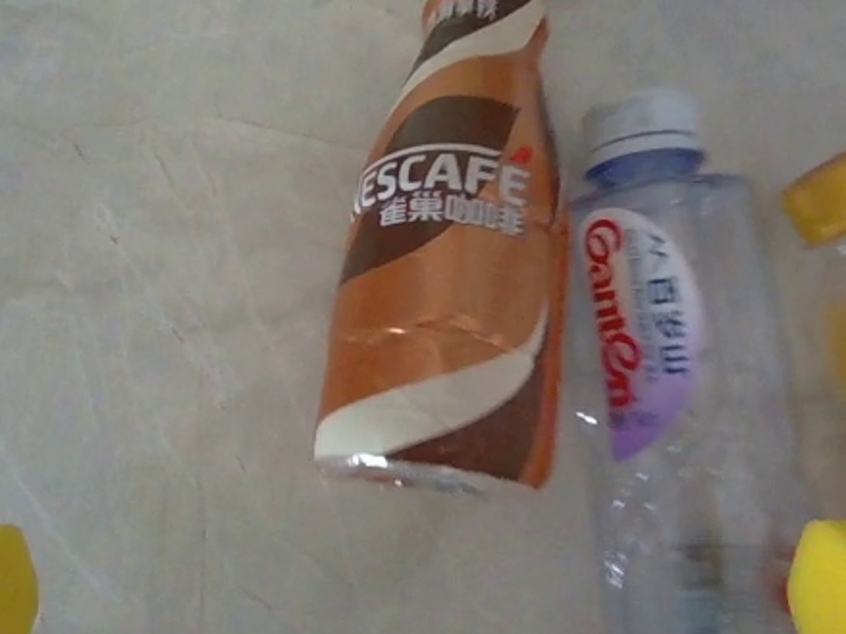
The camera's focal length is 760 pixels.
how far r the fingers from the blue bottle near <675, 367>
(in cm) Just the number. 11.1
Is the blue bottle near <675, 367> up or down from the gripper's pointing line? down
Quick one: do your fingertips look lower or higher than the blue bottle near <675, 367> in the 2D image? lower
